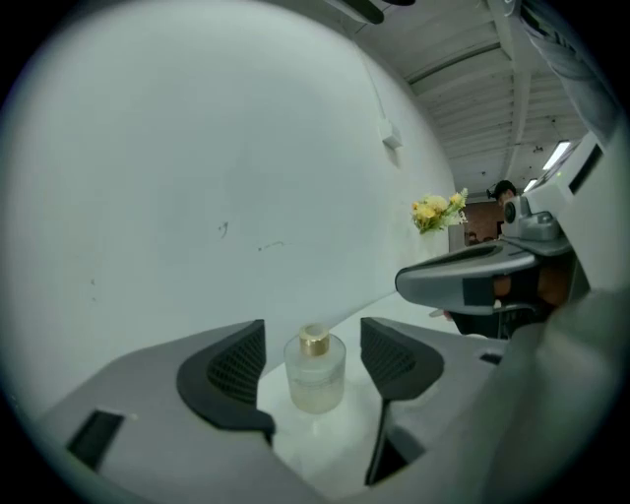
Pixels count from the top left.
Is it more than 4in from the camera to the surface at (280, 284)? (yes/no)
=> yes
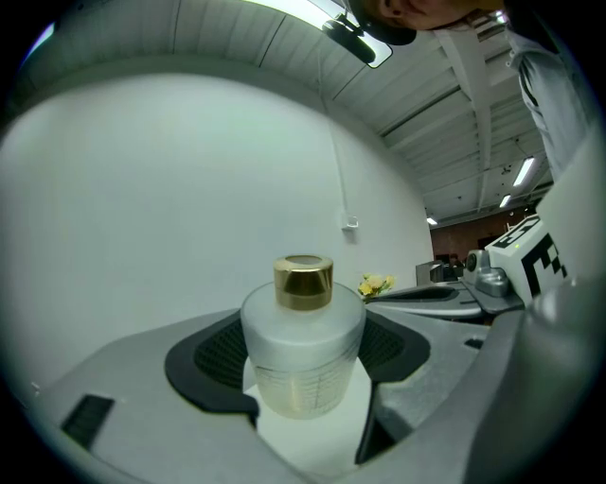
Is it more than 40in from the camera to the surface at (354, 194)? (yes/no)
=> no
